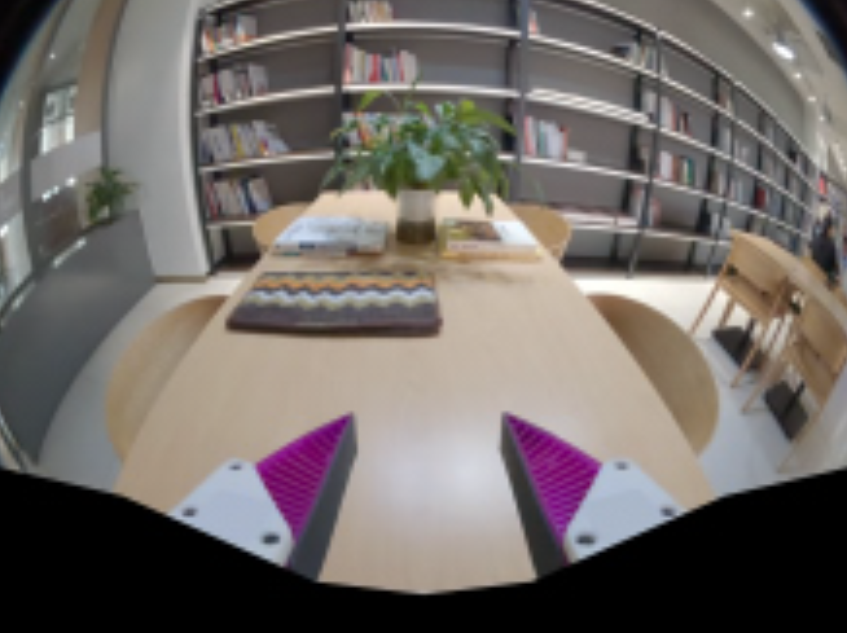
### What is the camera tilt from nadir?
~56°

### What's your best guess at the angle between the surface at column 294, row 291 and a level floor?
~1°

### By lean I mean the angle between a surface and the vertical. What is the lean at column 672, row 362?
~32°

